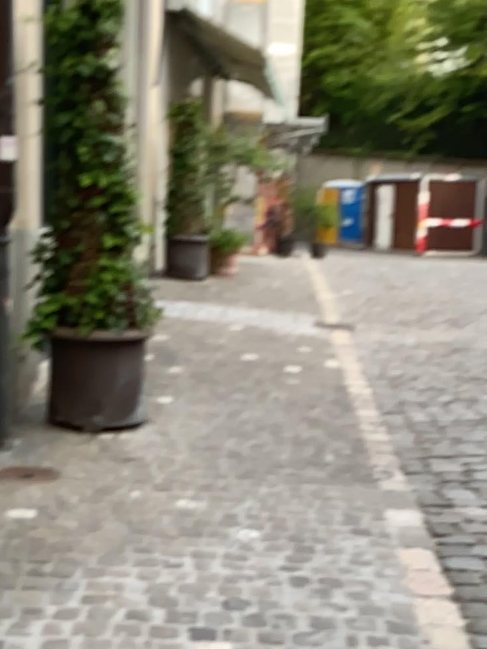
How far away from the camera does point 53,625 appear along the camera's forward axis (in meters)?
3.05

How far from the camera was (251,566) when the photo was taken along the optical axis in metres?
3.58

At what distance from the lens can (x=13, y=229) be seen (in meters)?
4.95

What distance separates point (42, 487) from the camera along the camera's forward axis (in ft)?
14.1

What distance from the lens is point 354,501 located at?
439 centimetres

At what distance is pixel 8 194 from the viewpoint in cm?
488
